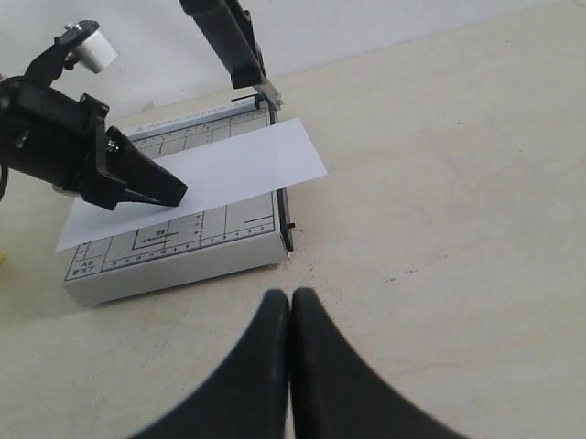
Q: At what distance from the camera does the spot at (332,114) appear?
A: about 52.5 cm
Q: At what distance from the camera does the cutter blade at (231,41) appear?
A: about 29.0 cm
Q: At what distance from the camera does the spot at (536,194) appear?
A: about 35.5 cm
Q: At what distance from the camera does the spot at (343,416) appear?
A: about 6.4 cm
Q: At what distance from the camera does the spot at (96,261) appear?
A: about 36.7 cm
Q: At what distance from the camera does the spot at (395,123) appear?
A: about 47.8 cm
